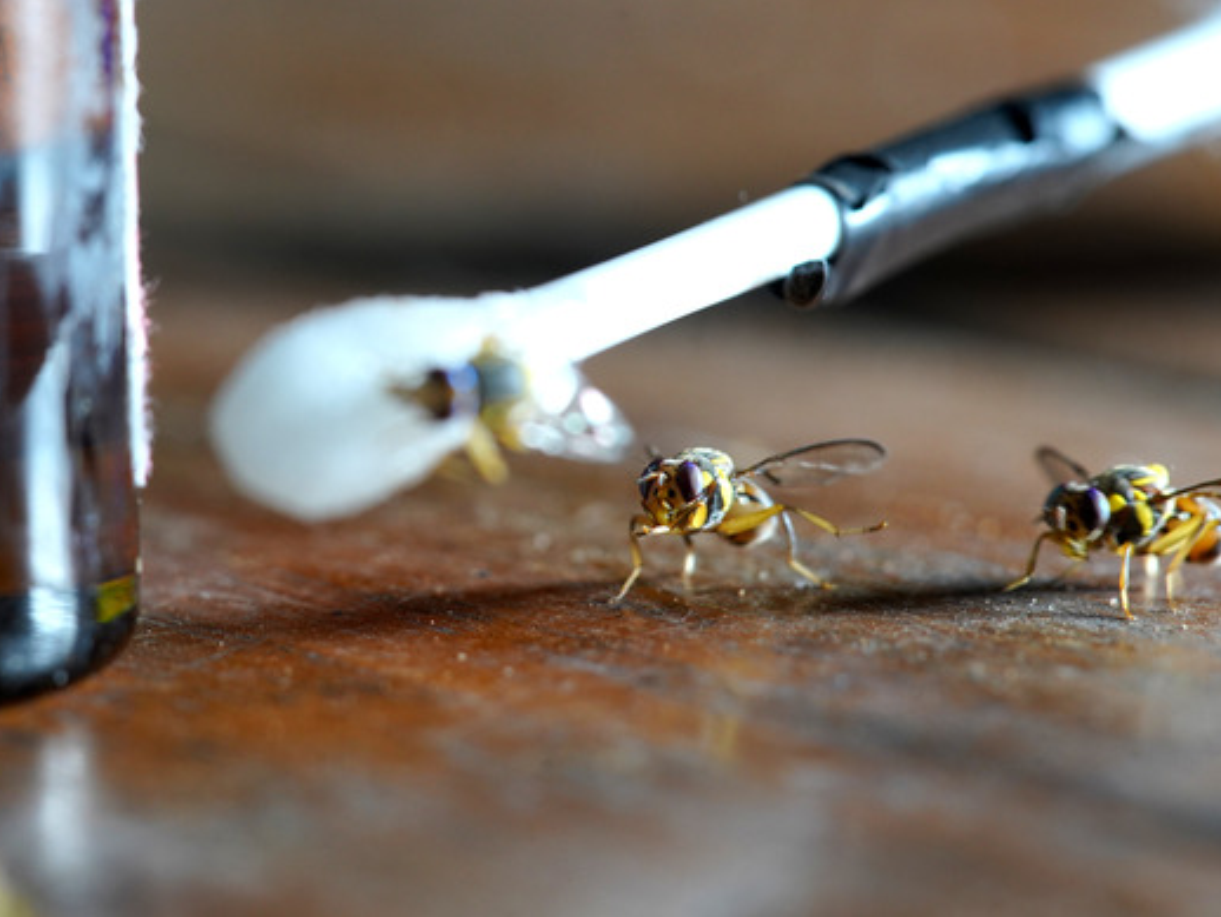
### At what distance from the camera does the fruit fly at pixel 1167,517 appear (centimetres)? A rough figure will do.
8

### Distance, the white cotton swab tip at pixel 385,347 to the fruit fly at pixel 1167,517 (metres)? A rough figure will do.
0.02

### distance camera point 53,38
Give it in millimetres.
64

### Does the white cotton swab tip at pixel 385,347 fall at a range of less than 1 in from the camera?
no

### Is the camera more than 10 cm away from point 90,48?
no

